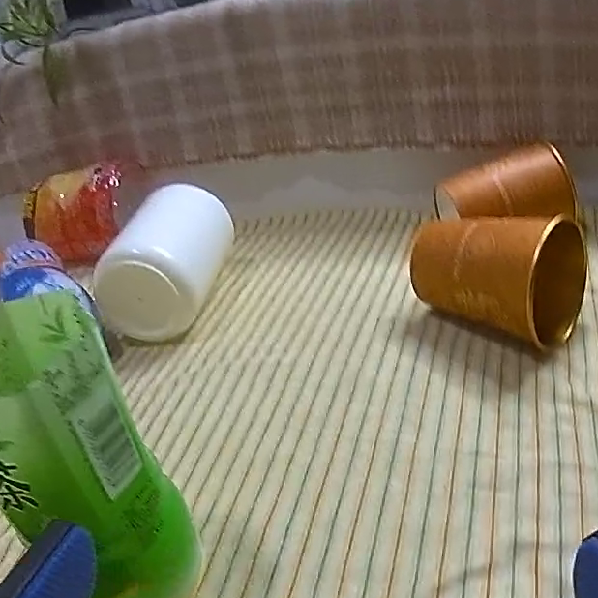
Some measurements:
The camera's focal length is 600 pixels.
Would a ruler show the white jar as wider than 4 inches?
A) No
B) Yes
A)
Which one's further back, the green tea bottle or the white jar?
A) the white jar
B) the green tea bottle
A)
